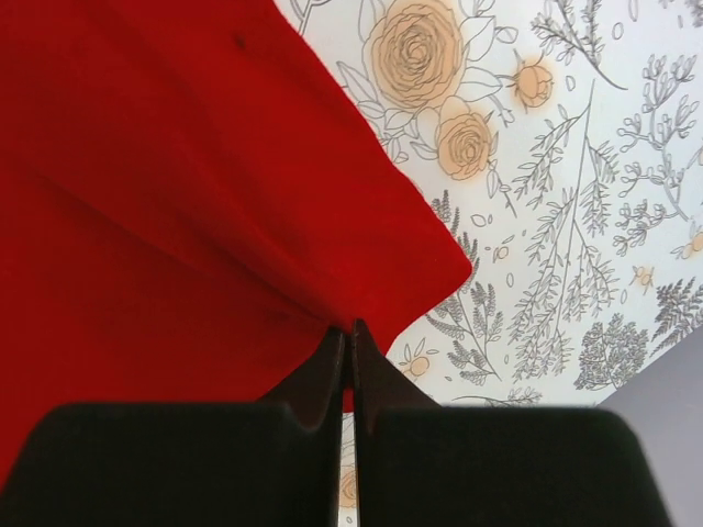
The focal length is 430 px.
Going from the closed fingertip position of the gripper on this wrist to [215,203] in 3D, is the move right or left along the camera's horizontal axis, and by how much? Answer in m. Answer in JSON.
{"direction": "left", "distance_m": 0.044}

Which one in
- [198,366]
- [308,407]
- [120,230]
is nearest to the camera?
[308,407]

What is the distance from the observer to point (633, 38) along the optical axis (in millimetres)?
190

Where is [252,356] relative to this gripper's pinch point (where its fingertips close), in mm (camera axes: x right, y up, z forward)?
(-37, -15, 17)

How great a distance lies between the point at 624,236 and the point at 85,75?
252mm

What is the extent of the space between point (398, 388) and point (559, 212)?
16.3 centimetres

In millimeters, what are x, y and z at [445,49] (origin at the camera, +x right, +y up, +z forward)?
(35, 82, 160)

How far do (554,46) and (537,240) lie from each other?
0.086 meters

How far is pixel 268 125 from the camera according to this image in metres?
0.142

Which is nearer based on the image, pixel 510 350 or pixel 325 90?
pixel 325 90

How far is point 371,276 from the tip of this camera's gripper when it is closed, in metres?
0.031

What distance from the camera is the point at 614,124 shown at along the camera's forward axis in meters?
0.203

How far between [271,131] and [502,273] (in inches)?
5.09

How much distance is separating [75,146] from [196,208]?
0.038 metres

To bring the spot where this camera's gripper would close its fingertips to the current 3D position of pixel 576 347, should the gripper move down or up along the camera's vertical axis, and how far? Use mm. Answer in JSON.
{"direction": "down", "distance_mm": 27}

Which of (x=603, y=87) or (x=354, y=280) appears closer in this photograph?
(x=354, y=280)

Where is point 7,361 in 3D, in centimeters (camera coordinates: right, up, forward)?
(-11.5, -3.1, 14.2)

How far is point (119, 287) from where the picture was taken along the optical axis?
14.9 cm

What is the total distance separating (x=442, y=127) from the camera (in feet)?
0.561

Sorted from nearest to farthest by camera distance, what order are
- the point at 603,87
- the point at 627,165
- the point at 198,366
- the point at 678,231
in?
the point at 198,366
the point at 603,87
the point at 627,165
the point at 678,231

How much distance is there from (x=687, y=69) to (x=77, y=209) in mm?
272

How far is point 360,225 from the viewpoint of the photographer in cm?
16.4

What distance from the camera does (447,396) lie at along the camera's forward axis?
225mm

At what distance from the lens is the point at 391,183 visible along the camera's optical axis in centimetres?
16.5

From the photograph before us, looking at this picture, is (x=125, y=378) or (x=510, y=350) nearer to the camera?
(x=125, y=378)

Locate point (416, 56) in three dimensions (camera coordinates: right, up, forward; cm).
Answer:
(2.4, 7.8, 15.7)

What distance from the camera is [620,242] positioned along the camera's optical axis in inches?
9.17
